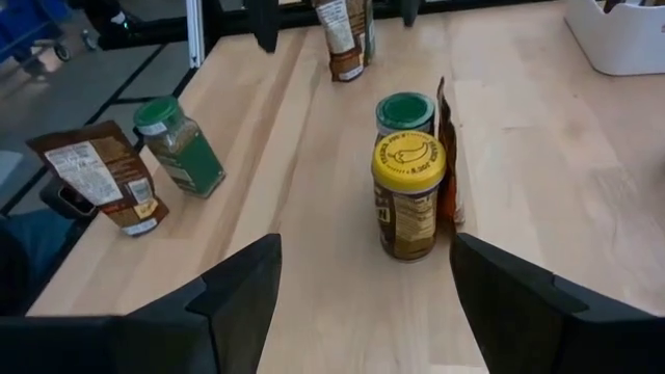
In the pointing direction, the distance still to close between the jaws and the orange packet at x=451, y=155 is 4.8 inches.
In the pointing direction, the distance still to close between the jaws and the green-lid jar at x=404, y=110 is 6.4 inches.
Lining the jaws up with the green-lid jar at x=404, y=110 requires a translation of 1.7 inches to the right and 0.9 inches up.
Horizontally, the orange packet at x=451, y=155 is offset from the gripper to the right.
